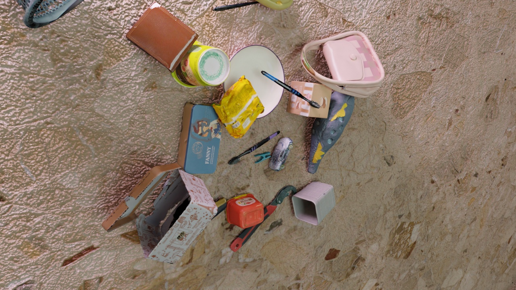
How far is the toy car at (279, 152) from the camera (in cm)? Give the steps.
Edge pixels: (287, 137), (273, 170)
Actual size across the line of sight ≈ 10.3 cm
Apparent size = √((287 − 273)² + (170 − 137)²) = 36 px
Focal length ≈ 370 px
Depth = focal length × actual size ÷ apparent size = 370 × 10.3 ÷ 36 = 105.9 cm
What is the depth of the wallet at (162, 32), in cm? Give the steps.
Edge pixels: (139, 18), (186, 53)
Actual size across the line of sight ≈ 12.5 cm
Apparent size = √((186 − 139)² + (53 − 18)²) = 59 px
Depth = focal length × actual size ÷ apparent size = 370 × 12.5 ÷ 59 = 78.4 cm
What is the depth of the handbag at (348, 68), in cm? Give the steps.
Edge pixels: (302, 64), (381, 64)
Actual size across the line of sight ≈ 22.5 cm
Apparent size = 381 − 302 = 79 px
Depth = focal length × actual size ÷ apparent size = 370 × 22.5 ÷ 79 = 105.4 cm
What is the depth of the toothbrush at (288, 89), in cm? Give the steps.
Edge pixels: (261, 71), (320, 107)
Actual size across the line of sight ≈ 18.2 cm
Apparent size = √((320 − 261)² + (107 − 71)²) = 69 px
Depth = focal length × actual size ÷ apparent size = 370 × 18.2 ÷ 69 = 97.6 cm
